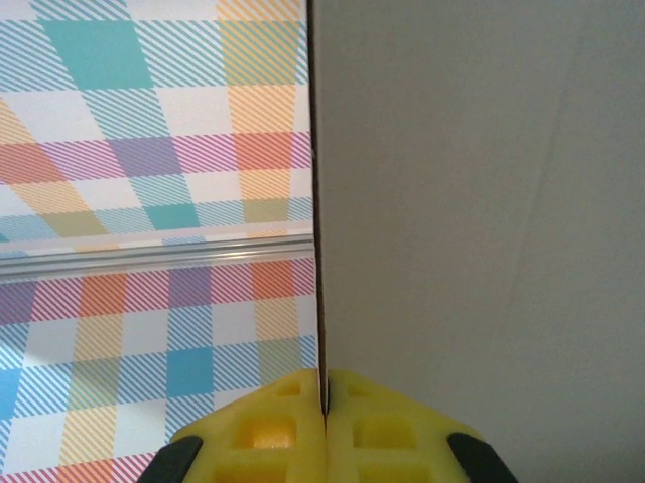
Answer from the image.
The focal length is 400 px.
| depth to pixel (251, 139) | 23.2 inches |
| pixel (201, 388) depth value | 29.4 inches |
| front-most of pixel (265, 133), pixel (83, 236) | pixel (265, 133) |
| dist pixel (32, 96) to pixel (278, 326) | 21.9 inches |
